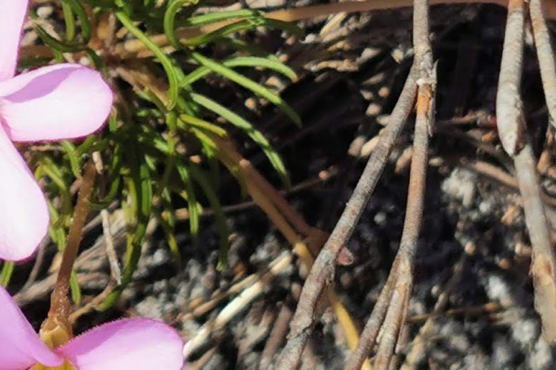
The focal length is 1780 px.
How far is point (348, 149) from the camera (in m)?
0.247
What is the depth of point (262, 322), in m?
0.250
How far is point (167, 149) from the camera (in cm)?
21.6
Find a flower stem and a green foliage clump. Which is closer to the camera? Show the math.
Flower stem: pixel (65, 266), depth ≈ 19.3 cm
Green foliage clump: pixel (161, 85), depth ≈ 21.6 cm
Depths: 19.3 < 21.6
Answer: flower stem
